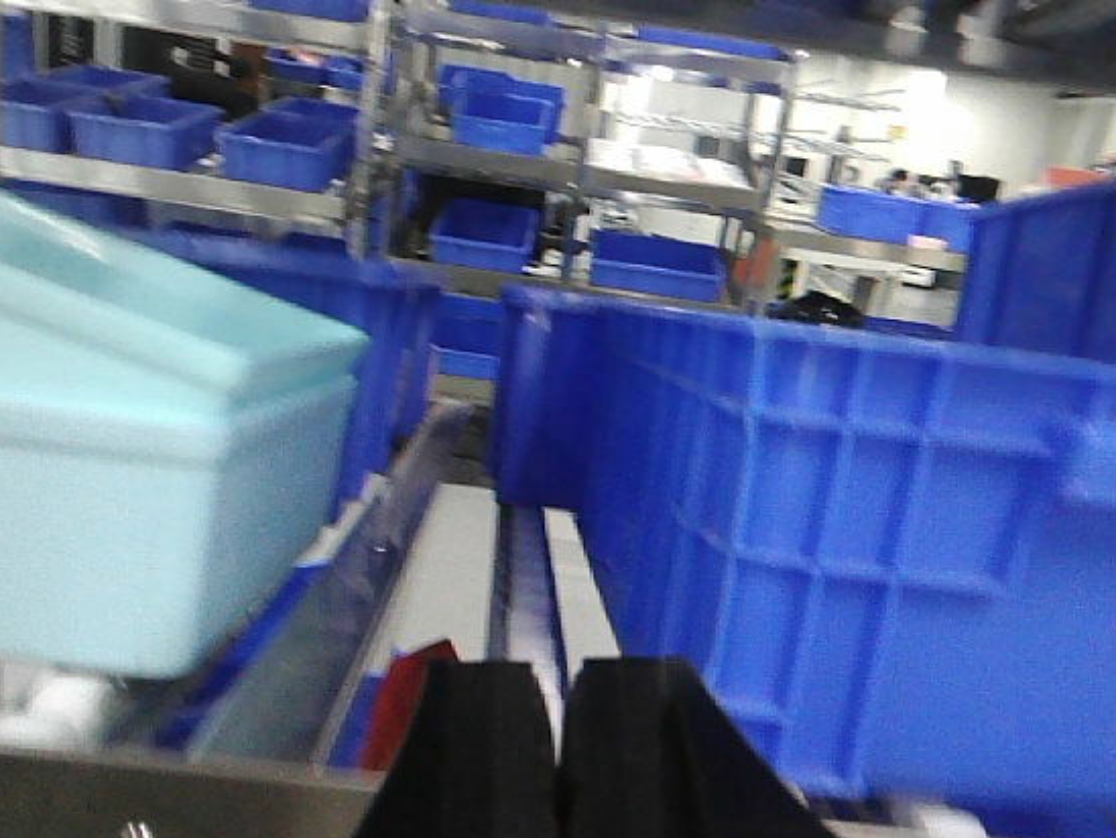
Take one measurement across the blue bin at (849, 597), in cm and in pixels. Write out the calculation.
Actual size ≈ 16.1 cm
Edge pixels: (825, 793), (882, 337)
Apparent size = √((882 - 825)² + (793 - 337)²) = 460 px
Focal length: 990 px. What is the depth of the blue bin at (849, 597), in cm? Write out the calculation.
Distance from the camera = focal length · actual size / apparent size = 990 · 16.1 / 460 = 34.7 cm
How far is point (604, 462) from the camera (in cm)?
66.7
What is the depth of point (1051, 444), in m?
0.322
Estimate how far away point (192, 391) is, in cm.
34.6
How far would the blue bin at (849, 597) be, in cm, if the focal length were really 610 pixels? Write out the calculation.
Distance from the camera = focal length · actual size / apparent size = 610 · 16.1 / 460 = 21.4 cm
